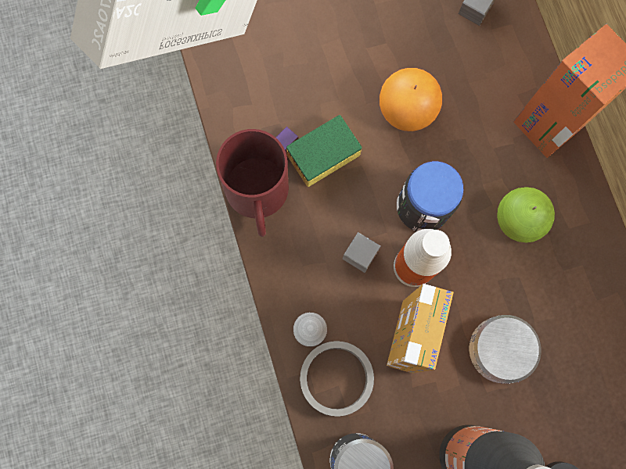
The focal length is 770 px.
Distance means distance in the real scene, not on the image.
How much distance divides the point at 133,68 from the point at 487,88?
3.874ft

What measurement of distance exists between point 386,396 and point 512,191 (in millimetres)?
308

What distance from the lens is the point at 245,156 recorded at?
102.3 centimetres

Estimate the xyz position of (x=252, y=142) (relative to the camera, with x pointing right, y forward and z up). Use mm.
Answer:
(-77, 974, 116)

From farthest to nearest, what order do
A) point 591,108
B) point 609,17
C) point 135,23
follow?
point 609,17, point 591,108, point 135,23

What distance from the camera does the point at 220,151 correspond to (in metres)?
0.93

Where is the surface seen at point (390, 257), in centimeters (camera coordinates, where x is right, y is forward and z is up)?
(10.2, 102.0, -3.1)

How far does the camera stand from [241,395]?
1831mm

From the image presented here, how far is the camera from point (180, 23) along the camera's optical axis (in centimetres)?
72.1

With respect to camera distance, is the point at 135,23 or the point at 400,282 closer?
the point at 135,23

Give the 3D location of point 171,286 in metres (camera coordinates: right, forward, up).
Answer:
(-0.344, 1.880, -0.127)

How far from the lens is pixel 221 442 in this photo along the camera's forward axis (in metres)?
1.81

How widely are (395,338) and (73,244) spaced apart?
1.16m

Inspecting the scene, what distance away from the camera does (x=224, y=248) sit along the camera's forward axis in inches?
74.82

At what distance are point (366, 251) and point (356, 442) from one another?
0.25 meters

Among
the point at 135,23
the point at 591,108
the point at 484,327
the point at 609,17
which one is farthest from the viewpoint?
the point at 609,17

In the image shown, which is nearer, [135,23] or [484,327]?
[135,23]

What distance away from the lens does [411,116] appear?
0.99 meters

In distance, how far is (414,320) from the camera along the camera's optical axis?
837 millimetres

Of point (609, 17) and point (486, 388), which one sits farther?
point (609, 17)

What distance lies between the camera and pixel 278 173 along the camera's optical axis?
1035mm

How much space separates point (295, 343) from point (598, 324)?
396 millimetres

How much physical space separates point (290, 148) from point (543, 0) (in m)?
0.72
